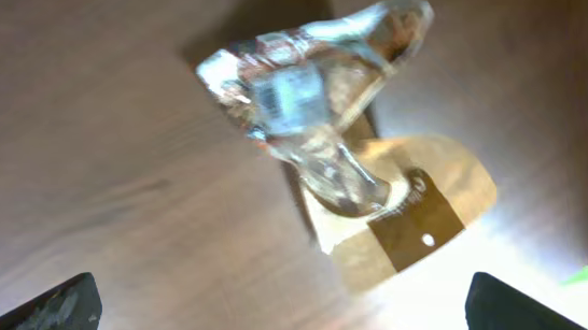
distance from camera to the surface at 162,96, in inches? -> The surface at 162,96 lies at roughly 9 in from the camera.
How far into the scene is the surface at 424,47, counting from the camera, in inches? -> In this image, the depth of the surface at 424,47 is roughly 11 in.
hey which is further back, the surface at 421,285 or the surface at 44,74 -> For the surface at 421,285 versus the surface at 44,74, the deeper object is the surface at 421,285.
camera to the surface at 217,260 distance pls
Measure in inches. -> The image puts the surface at 217,260 at a depth of 12 in.
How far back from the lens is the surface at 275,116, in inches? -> The camera sees the surface at 275,116 at a depth of 9 in.
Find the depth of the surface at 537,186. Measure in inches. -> Relative to the camera, the surface at 537,186 sits at a depth of 14 in.
